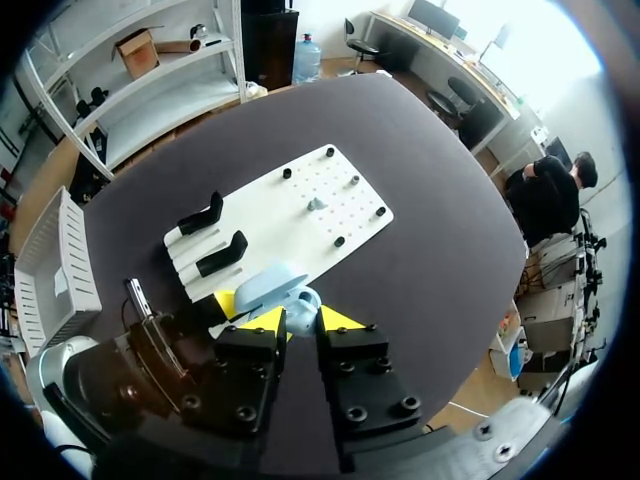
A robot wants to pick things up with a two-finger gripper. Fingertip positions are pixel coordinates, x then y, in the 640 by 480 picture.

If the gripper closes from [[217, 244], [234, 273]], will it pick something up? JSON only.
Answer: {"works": true}

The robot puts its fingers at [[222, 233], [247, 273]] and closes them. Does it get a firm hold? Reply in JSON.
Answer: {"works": true}

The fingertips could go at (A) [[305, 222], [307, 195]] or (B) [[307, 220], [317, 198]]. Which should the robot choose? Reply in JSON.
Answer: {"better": "B", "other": "blocked"}

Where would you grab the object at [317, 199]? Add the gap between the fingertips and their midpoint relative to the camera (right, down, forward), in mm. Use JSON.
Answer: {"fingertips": [[304, 227], [330, 197]], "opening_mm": 56, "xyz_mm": [14, -28, 275]}

